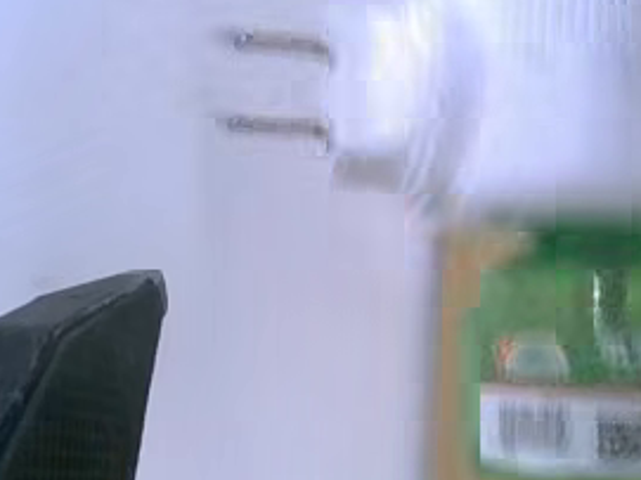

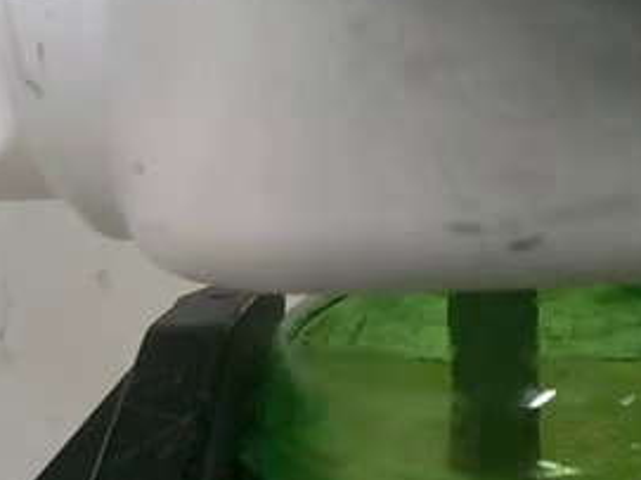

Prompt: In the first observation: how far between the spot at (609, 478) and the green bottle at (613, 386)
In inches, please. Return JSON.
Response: {"value_in": 0.5}

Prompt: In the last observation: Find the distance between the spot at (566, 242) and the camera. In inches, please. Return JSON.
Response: {"value_in": 2.0}

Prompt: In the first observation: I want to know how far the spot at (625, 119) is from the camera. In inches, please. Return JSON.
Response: {"value_in": 4.1}

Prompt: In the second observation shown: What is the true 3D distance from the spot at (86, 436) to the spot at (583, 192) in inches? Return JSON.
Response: {"value_in": 1.6}

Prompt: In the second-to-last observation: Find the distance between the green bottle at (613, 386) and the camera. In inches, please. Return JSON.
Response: {"value_in": 4.2}

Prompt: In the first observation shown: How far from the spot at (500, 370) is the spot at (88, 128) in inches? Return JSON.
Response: {"value_in": 9.1}

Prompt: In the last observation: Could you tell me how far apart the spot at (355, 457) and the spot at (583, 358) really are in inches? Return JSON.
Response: {"value_in": 0.7}

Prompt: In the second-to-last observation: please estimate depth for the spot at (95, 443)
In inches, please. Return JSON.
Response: {"value_in": 3.2}

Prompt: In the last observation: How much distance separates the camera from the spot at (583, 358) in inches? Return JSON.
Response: {"value_in": 2.5}

